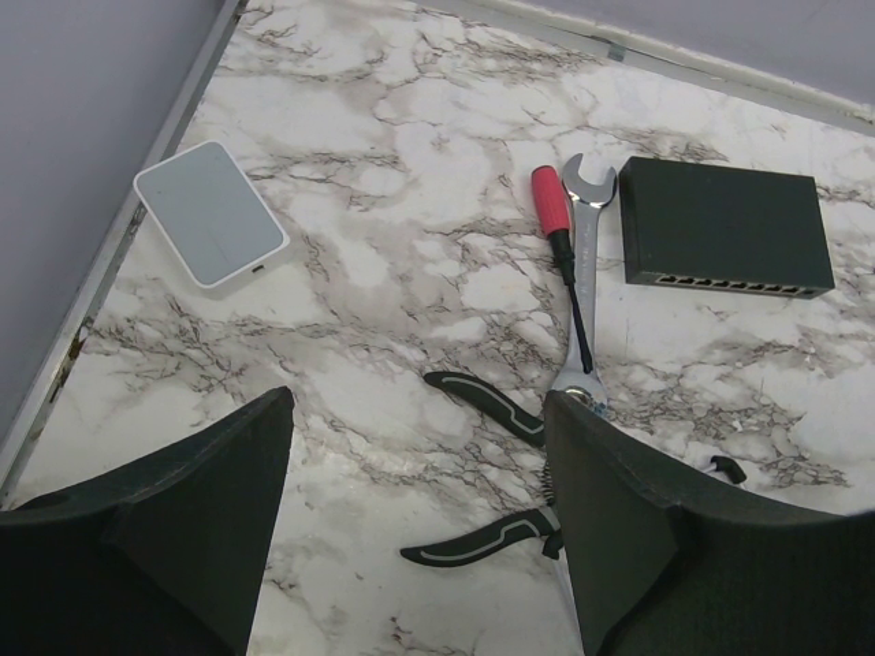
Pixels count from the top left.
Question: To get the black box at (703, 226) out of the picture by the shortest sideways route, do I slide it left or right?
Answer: right

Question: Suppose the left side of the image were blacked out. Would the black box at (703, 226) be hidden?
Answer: no

